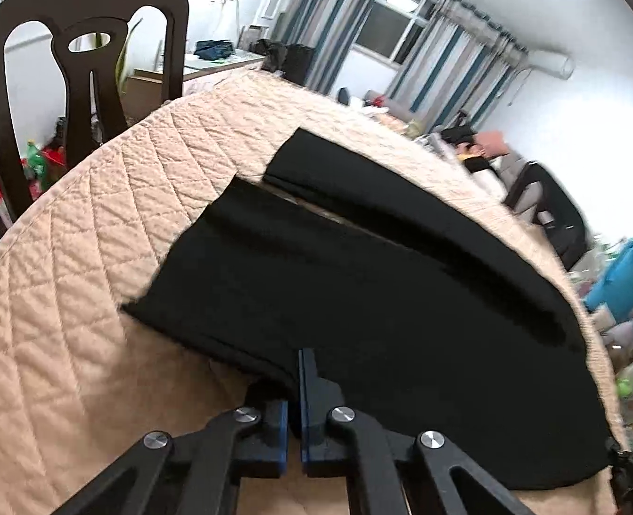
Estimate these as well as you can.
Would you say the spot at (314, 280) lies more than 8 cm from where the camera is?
Yep.
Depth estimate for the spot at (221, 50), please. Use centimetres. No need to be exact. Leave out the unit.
163
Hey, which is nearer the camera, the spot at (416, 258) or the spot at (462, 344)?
spot at (462, 344)
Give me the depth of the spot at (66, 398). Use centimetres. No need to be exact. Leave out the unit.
7
